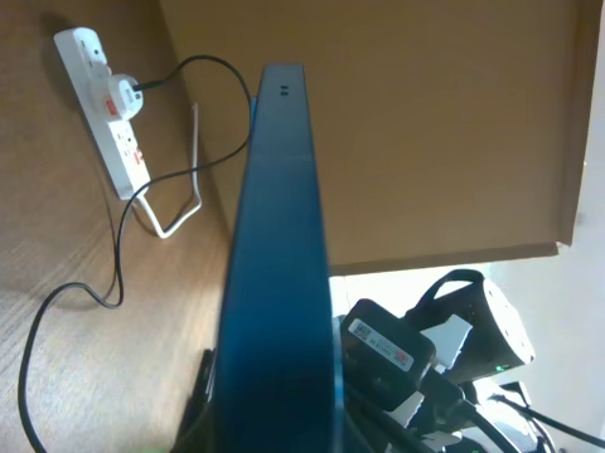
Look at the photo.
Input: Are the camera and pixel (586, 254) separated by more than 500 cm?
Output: no
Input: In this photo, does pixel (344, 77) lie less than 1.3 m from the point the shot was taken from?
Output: yes
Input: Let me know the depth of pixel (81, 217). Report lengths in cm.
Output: ~44.0 cm
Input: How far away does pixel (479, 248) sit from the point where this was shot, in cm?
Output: ~99.6 cm
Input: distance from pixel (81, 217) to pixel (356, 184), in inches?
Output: ~24.6 in
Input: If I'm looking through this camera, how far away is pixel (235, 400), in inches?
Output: ~2.3 in
